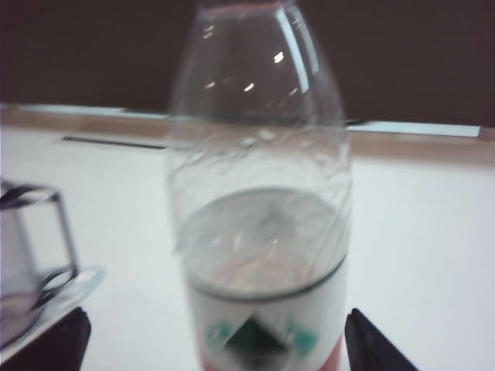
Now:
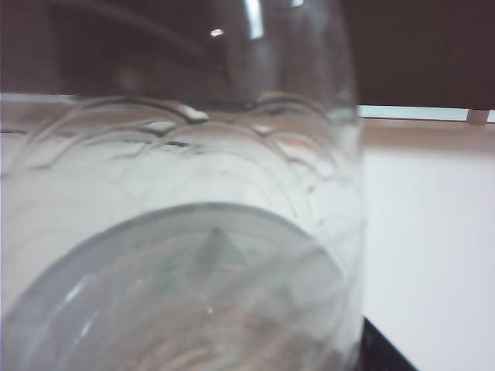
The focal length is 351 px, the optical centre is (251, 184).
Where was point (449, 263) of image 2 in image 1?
[447, 254]
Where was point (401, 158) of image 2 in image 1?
[414, 169]
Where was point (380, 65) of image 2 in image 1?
[398, 87]
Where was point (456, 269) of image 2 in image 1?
[452, 259]
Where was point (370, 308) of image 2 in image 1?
[378, 284]
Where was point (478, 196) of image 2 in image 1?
[479, 203]
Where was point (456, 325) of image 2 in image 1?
[447, 299]
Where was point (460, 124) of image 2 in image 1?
[472, 139]
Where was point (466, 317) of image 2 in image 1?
[456, 293]
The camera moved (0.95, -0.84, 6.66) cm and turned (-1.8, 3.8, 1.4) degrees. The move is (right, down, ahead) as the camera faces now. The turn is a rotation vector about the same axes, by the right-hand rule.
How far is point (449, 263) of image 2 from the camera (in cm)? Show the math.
Match in image 1: (447, 254)
Lens distortion: small
With the camera's turn undone = (447, 254) rotated by (1.8, -3.8, -1.4) degrees = (418, 236)
Disparity in x = 418 - 449 = -31 px
Pixels from centre = 418 - 251 = 167 px
Depth = (focal length × move right - pixels from centre × move ahead) / disparity = (351 × 0.95 - 167 × 6.66) / (-31) = (333.45 - 1112.22) / (-31) = -778.77 / (-31) = 25.1 cm
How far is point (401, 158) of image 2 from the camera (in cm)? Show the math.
Match in image 1: (414, 169)
Lens distortion: small
With the camera's turn undone = (414, 169) rotated by (1.8, -3.8, -1.4) degrees = (386, 155)
Disparity in x = 386 - 401 = -15 px
Pixels from centre = 386 - 251 = 135 px
Depth = (focal length × move right - pixels from centre × move ahead) / disparity = (351 × 0.95 - 135 × 6.66) / (-15) = (333.45 - 899.1) / (-15) = -565.65 / (-15) = 37.7 cm
